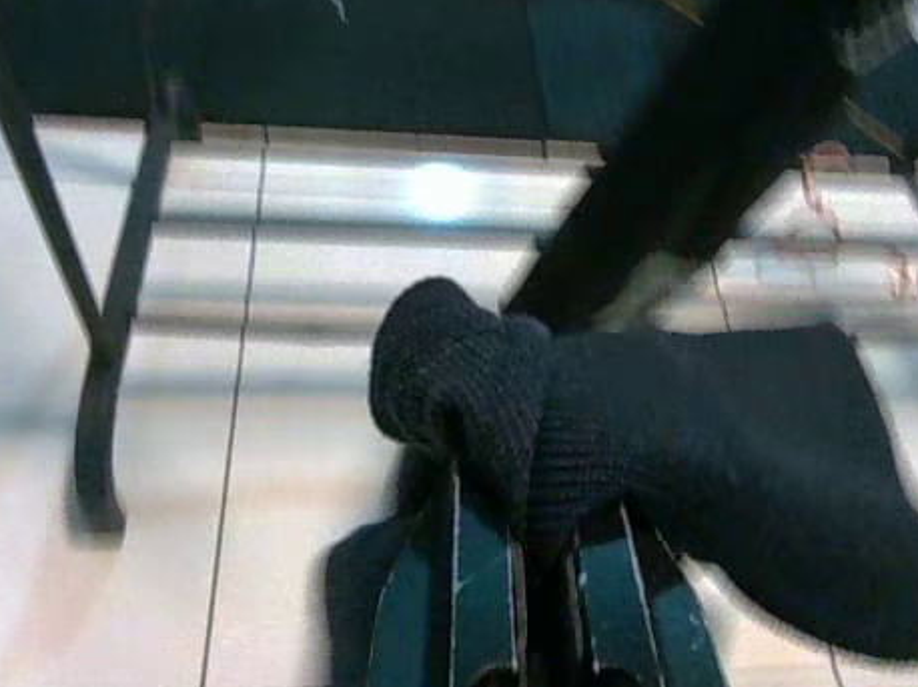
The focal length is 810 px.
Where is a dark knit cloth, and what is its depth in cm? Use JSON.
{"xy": [746, 441], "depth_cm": 9.3}
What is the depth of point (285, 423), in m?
0.842
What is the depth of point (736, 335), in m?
0.137
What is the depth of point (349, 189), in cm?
102.4
